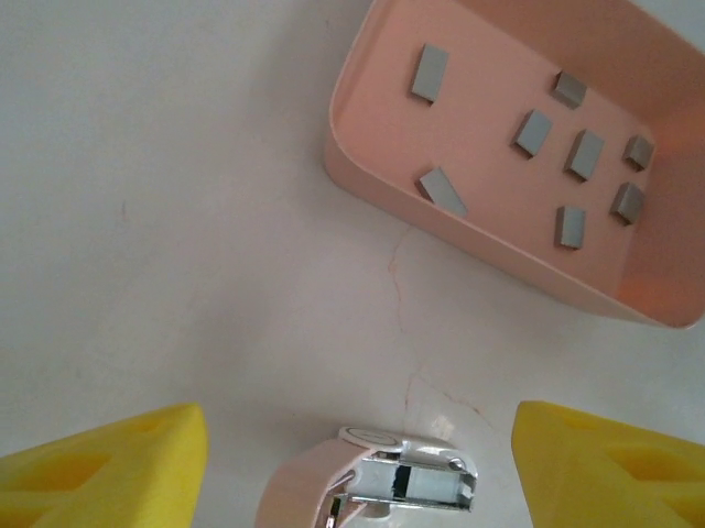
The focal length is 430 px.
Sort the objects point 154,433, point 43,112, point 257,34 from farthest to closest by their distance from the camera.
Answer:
1. point 257,34
2. point 43,112
3. point 154,433

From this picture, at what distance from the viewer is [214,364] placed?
169 mm

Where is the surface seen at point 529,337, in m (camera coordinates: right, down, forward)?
(0.085, 0.036, 0.208)

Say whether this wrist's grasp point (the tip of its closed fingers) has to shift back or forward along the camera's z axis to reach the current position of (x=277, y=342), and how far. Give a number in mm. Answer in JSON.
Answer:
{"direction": "forward", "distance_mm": 83}

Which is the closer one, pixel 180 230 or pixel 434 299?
pixel 180 230

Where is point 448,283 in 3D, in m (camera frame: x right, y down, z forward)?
(0.044, 0.009, 0.200)

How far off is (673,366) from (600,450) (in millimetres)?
211

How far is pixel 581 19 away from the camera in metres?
0.200

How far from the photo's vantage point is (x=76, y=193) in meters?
0.163

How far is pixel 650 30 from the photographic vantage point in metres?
0.194

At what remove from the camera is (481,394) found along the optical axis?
0.651 feet

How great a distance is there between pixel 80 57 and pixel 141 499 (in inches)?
6.77

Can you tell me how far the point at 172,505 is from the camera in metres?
0.079

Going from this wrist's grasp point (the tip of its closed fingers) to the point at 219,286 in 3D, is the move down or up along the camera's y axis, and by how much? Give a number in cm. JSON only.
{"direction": "up", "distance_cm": 2.6}

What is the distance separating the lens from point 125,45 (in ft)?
0.569

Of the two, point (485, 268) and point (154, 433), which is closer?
point (154, 433)

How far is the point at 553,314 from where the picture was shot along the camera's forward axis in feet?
0.700

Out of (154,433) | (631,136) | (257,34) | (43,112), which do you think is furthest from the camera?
(631,136)

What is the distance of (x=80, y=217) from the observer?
16.3 centimetres

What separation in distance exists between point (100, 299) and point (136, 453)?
111mm

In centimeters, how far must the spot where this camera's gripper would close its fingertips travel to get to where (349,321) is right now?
9.3

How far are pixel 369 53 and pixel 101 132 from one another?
119 millimetres

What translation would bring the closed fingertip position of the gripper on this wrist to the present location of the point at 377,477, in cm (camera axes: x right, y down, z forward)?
(0.7, 4.5, 6.7)

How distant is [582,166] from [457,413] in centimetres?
13.8

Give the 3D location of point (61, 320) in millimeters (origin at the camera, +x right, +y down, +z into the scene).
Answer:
(-107, 21, 157)

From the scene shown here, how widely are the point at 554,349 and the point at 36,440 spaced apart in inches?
8.65

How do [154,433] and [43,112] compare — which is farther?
[43,112]
